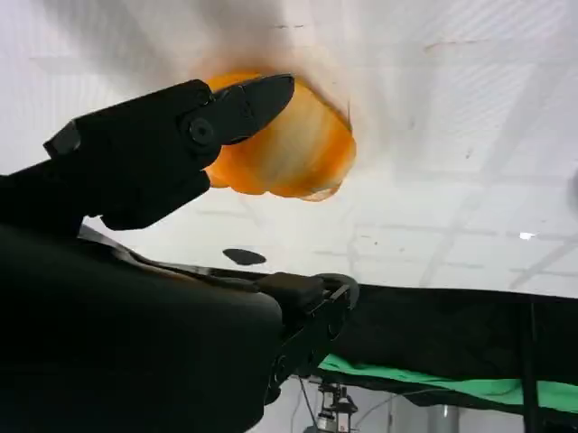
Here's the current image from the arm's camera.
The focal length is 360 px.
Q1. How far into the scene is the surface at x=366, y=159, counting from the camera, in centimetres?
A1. Roughly 21.9 cm.

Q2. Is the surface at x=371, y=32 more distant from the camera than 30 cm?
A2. No.

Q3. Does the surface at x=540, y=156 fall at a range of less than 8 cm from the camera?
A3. No.

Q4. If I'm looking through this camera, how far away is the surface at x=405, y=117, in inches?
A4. The depth is 7.2 in.

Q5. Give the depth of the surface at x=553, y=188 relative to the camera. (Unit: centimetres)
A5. Approximately 20.6 cm.

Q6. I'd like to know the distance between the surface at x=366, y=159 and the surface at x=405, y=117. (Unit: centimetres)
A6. Roughly 4.1 cm.

